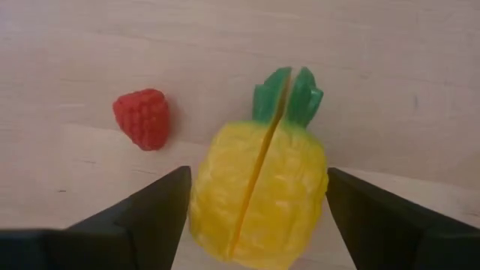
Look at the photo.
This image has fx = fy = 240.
how far apart the small raspberry near (142, 118) and the yellow plastic pineapple near (259, 191)
[cm] Digits only.
=> 6.0
will need to grip the small raspberry, how wide is it
[cm] Digits only.
=> 2.2
Give me the range from the camera to the yellow plastic pineapple. [cm] Digits only.
=> 8.1
The small raspberry — depth in cm? Digits only.
=> 10.5
